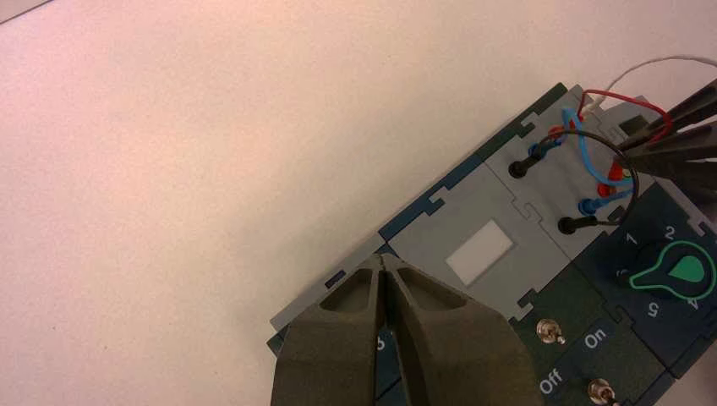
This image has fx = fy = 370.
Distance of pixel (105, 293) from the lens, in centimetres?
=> Approximately 33.5 centimetres
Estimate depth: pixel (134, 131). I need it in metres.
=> Approximately 0.366 metres
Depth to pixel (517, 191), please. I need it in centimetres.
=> Approximately 28.0 centimetres
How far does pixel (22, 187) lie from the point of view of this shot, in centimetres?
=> Approximately 35.1 centimetres
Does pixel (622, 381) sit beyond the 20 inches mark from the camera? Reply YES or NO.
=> NO
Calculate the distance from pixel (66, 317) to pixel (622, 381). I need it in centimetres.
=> Approximately 46.0 centimetres
